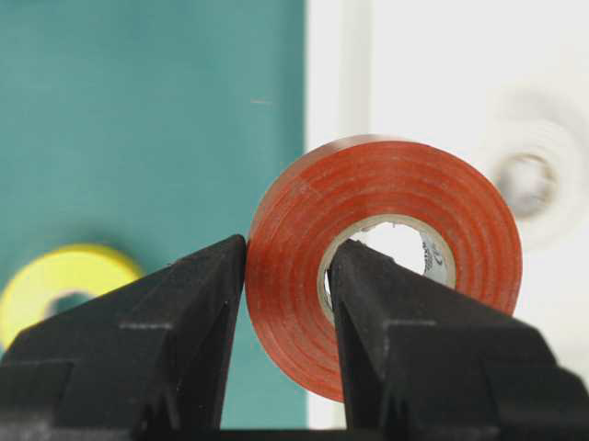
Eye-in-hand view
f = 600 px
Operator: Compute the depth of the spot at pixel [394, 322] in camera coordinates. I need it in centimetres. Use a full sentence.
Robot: From where the picture was taken, the spot at pixel [394, 322] is about 9.0cm away.
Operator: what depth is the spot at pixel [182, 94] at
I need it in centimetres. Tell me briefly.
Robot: The depth at the spot at pixel [182, 94] is 30.5cm.
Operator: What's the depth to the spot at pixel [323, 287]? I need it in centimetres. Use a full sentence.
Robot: Measured from the camera, the spot at pixel [323, 287] is 14.8cm away.
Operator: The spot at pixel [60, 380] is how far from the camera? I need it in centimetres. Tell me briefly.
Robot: The spot at pixel [60, 380] is at a depth of 7.8cm.
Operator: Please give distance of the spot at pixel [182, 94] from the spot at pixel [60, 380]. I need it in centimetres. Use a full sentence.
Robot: distance from the spot at pixel [182, 94] to the spot at pixel [60, 380] is roughly 24.5cm
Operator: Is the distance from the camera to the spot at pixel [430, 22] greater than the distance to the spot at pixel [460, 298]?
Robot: Yes
